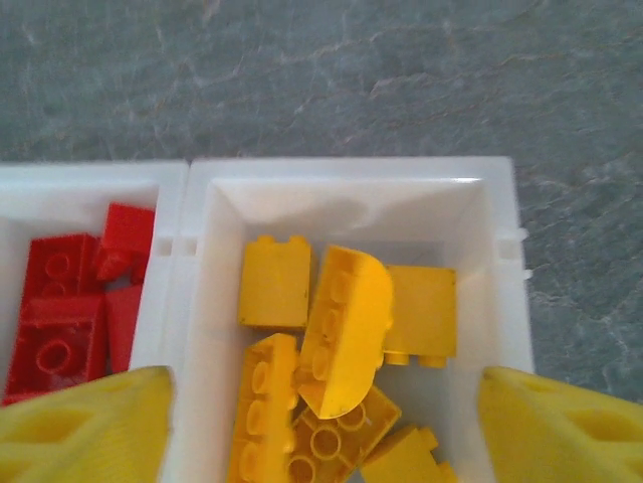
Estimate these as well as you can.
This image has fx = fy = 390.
Plotting raw top-origin pixel (x, y) centers on a standard y-up chart, which point sits nearer the chart's bottom, the yellow plastic toy brick at pixel (352,312) or the small curved yellow plastic brick at pixel (262,437)?
the yellow plastic toy brick
If you spun the picture half a turn, which of the yellow lego at pixel (279,271) or the small curved yellow plastic brick at pixel (262,437) would sit higher in the frame?
the small curved yellow plastic brick
